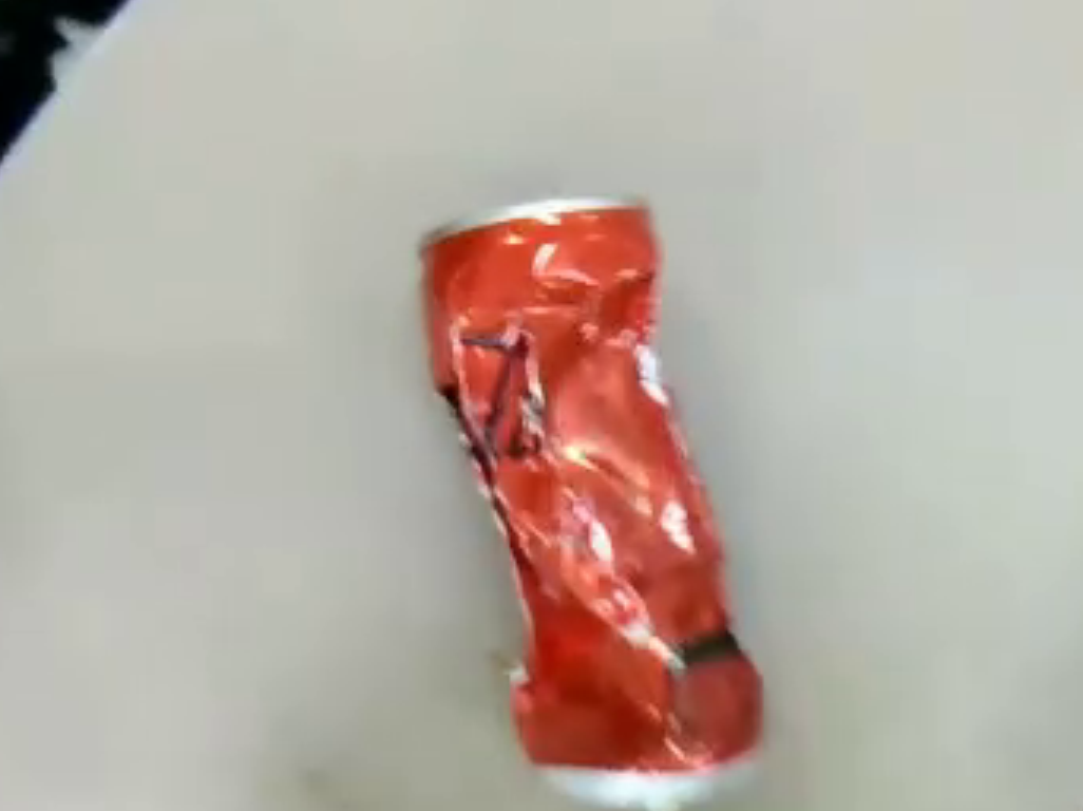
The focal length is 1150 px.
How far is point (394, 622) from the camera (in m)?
0.27
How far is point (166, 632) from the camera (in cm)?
26.8
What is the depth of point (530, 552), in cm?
23.3
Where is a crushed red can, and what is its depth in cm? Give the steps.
Pixel: (590, 511)
Edge pixels: (500, 531), (701, 484)
Size in pixels = √((701 - 500)² + (531 - 484)²) = 206 px
True size ≈ 4.3 cm
Distance from the camera = focal length × true size / size in pixels = 1150 × 4.3 / 206 = 24.0 cm
